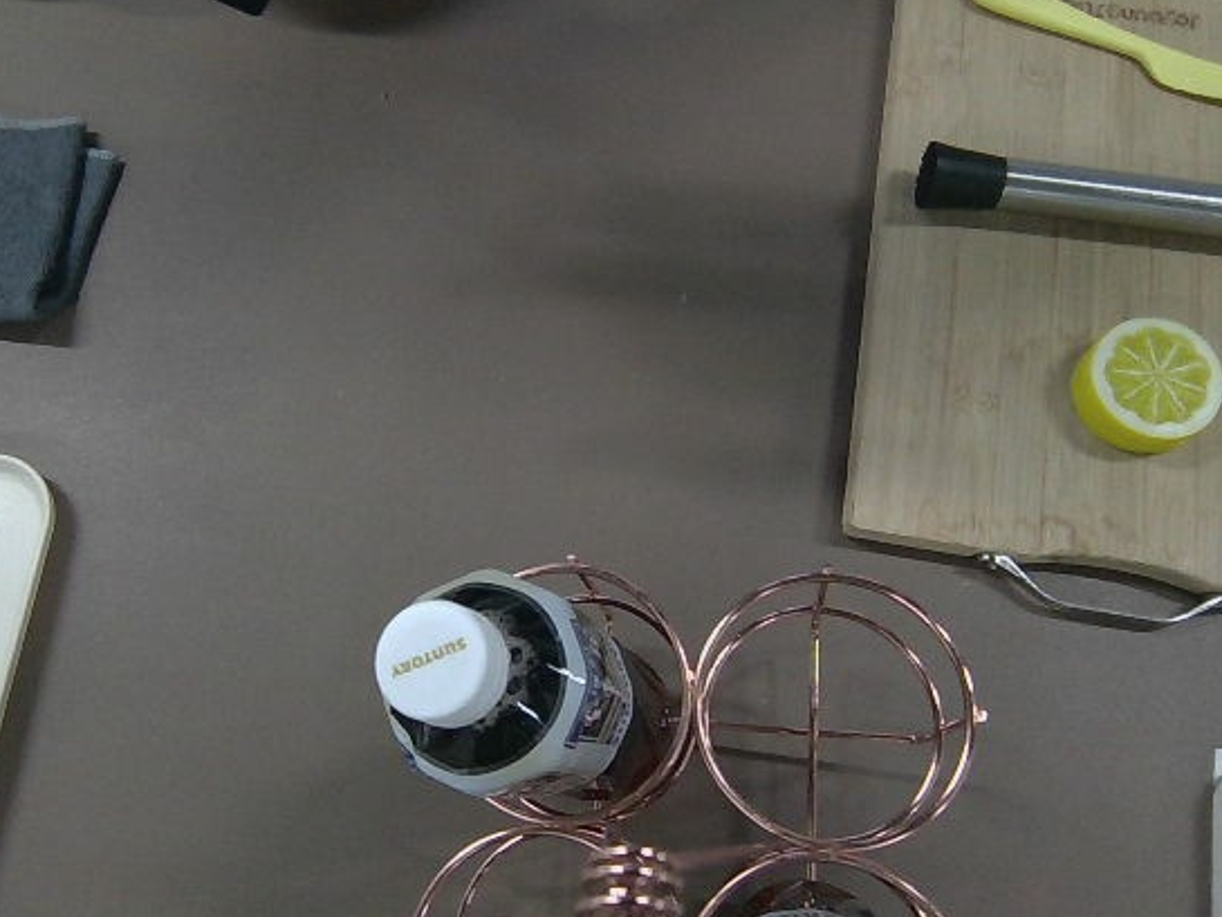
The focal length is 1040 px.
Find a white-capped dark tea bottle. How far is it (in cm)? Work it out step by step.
Pixel: (552, 707)
Edges: (518, 792), (526, 581)
Span in the image = √((526 − 518)² + (792 − 581)²) = 211 px
Physical span ≈ 6.7 cm
Depth = focal length × physical span / span in the image = 1040 × 6.7 / 211 = 33.0 cm
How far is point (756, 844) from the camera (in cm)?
45.4
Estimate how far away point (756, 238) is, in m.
0.54
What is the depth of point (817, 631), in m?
0.48
